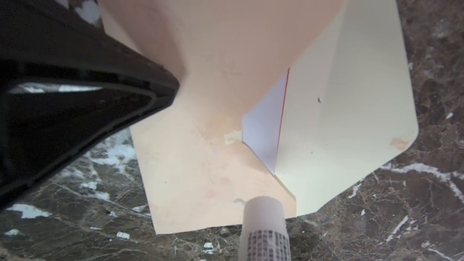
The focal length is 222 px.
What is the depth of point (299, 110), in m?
0.137
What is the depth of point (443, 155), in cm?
18.9
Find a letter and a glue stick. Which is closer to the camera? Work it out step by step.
Letter: pixel (264, 122), depth ≈ 13.6 cm
Glue stick: pixel (264, 249), depth ≈ 9.6 cm
Compare the depths: 9.6 < 13.6
Answer: glue stick
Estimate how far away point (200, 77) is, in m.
0.115
